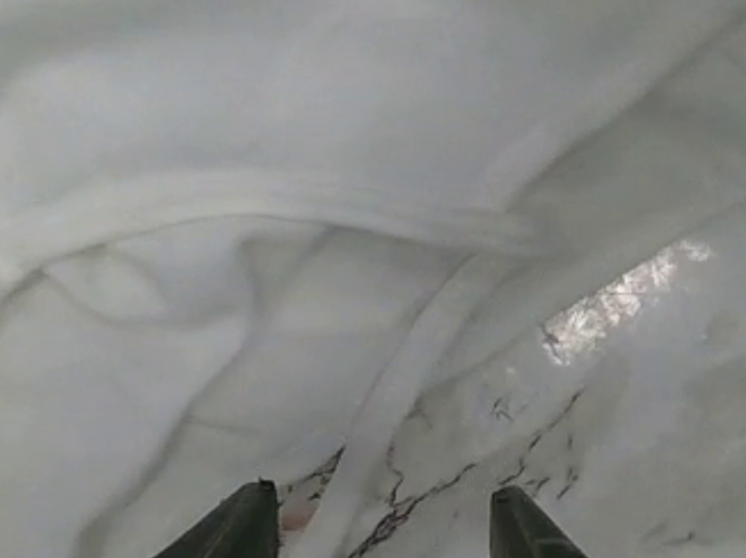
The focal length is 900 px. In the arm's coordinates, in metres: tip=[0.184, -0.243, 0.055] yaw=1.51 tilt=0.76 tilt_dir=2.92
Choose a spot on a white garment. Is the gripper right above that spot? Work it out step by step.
White garment: pixel (117, 161)
Where the gripper would land: (360, 458)
Offset right in the picture ≈ -0.047 m
Offset up in the picture ≈ 0.060 m
Picture right, in the arm's axes = (cos(yaw), sin(yaw)) = (cos(1.51), sin(1.51)) = (0.061, 0.998)
Picture up, in the arm's axes = (-sin(yaw), cos(yaw)) = (-0.998, 0.061)
Move = offset right * picture right + offset up * picture up = -0.047 * (0.061, 0.998) + 0.060 * (-0.998, 0.061) = (-0.063, -0.043) m
Goal = tip + move = (0.184, -0.243) + (-0.063, -0.043) = (0.121, -0.286) m
Length of the move = sqrt((-0.063)^2 + (-0.043)^2) = 0.076 m
Lined up (within 0.02 m)? 0.076 >= 0.02, so no
